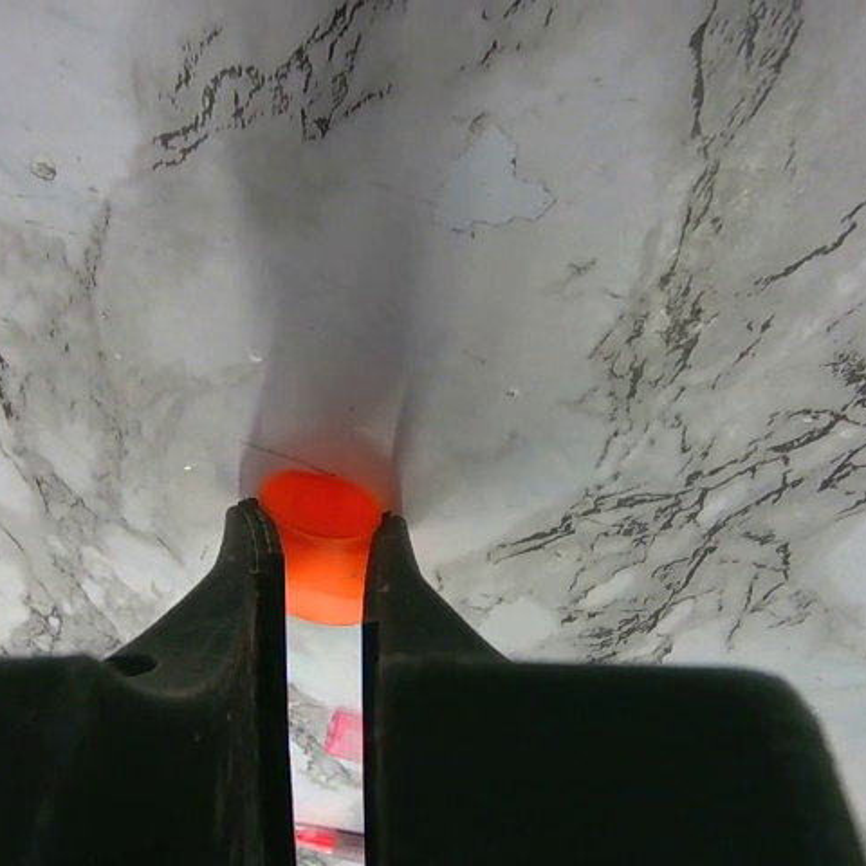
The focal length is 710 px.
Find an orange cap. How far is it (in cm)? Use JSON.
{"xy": [327, 518], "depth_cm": 14.2}
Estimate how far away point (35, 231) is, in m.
0.114
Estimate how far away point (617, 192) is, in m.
0.093
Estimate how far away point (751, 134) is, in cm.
8.5
